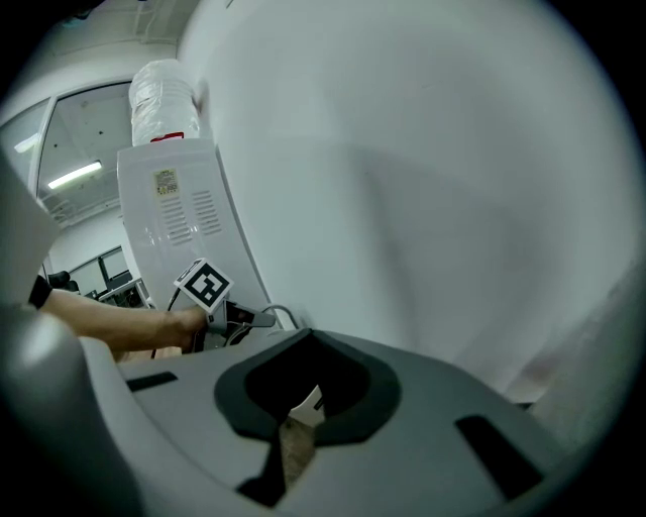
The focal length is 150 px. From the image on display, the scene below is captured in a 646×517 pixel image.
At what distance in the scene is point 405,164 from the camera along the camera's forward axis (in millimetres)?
125

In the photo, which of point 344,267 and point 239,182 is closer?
point 344,267

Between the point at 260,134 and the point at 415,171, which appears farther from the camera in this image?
the point at 260,134

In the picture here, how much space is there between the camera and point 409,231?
0.484ft

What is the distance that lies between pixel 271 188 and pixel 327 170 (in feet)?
0.415

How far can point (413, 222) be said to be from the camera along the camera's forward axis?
5.58 inches

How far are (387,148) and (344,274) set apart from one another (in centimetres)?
16.9

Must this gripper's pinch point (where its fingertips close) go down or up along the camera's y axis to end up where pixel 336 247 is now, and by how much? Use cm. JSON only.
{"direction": "up", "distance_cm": 6.6}

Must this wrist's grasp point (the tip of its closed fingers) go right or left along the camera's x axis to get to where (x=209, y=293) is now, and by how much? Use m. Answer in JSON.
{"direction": "left", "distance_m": 0.162}

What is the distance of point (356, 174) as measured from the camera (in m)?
0.159

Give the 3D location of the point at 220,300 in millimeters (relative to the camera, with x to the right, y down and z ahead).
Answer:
(-154, 67, 206)

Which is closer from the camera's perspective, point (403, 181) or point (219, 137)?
point (403, 181)

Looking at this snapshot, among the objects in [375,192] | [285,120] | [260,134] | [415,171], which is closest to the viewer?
[415,171]

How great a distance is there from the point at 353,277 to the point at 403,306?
0.079m

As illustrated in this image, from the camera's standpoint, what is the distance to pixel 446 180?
0.352 feet

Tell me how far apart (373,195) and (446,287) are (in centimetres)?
13.1

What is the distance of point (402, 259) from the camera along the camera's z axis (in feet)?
0.533

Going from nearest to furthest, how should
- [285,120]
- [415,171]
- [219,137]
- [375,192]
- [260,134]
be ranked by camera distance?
[415,171], [375,192], [285,120], [260,134], [219,137]

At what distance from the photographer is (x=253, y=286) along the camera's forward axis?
0.418 m

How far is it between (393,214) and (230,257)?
0.393 m

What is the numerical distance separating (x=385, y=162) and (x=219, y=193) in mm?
408

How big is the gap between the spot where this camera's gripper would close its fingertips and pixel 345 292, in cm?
13.8

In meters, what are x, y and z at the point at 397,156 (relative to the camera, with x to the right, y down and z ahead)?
(0.077, -0.101, 0.126)

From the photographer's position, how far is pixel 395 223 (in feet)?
0.505

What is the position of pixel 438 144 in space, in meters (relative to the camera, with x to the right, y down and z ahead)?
(0.108, -0.102, 0.099)

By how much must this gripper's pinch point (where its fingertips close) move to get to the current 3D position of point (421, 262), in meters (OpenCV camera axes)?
(0.118, -0.047, 0.043)

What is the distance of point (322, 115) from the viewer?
0.151 m
